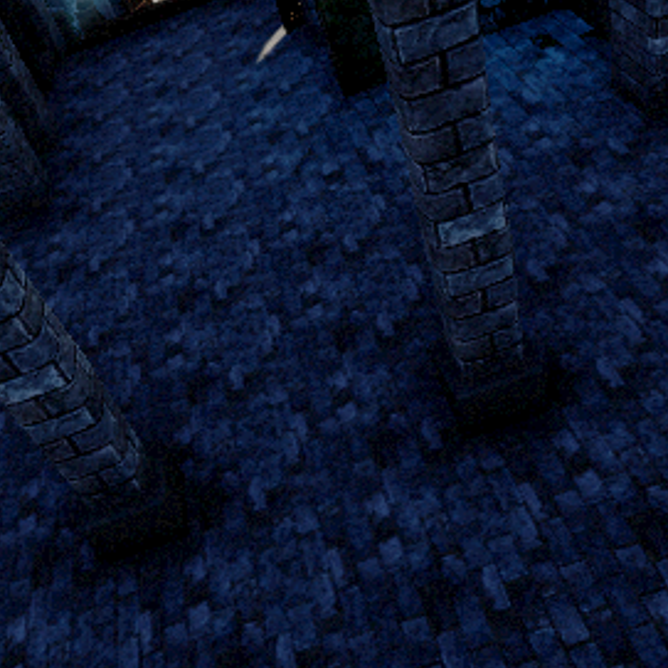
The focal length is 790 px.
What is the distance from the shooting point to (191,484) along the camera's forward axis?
21.8 feet

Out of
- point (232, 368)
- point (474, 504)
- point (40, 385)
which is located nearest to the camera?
point (40, 385)

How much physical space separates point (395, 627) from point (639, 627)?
154 centimetres

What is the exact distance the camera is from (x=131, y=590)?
5.97 m

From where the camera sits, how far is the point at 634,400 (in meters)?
6.05

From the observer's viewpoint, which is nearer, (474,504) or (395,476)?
(474,504)

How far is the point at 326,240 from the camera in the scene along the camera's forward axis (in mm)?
8855

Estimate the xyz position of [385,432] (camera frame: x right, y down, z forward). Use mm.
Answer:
(427, 847, 6493)

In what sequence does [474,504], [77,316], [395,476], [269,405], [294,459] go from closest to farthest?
[474,504], [395,476], [294,459], [269,405], [77,316]

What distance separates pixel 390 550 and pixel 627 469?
1797 millimetres

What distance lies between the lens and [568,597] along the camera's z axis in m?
4.99

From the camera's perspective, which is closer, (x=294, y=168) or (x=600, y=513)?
(x=600, y=513)

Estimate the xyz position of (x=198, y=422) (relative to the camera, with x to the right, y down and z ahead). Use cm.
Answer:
(-125, 85, 720)

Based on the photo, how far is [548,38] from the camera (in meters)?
11.0

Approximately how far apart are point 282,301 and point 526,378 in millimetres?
3128

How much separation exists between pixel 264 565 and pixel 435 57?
12.0ft

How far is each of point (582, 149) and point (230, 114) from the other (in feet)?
17.8

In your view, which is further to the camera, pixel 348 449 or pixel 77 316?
pixel 77 316

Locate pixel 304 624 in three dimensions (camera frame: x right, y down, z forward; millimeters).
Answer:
(-209, 2059, 5345)

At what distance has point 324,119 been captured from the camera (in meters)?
11.0

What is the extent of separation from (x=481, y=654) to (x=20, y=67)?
450 inches

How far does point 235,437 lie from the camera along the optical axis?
22.7 ft

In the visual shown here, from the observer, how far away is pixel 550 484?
5.68 m
